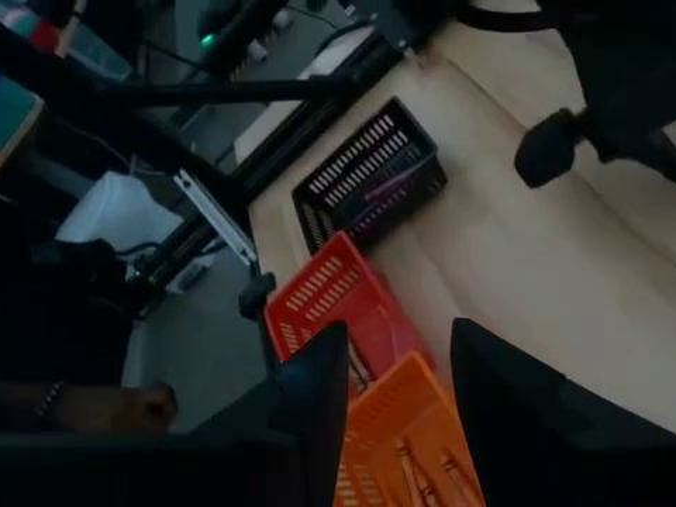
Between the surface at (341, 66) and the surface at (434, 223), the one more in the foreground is the surface at (434, 223).
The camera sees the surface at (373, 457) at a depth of 36.0 cm.
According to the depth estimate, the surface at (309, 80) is 59.9 cm from the camera.
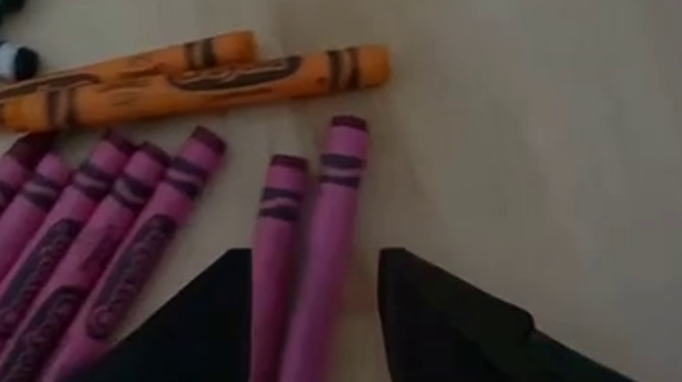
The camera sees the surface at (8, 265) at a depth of 12.5 cm.
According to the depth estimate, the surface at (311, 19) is 14.3 cm from the camera.
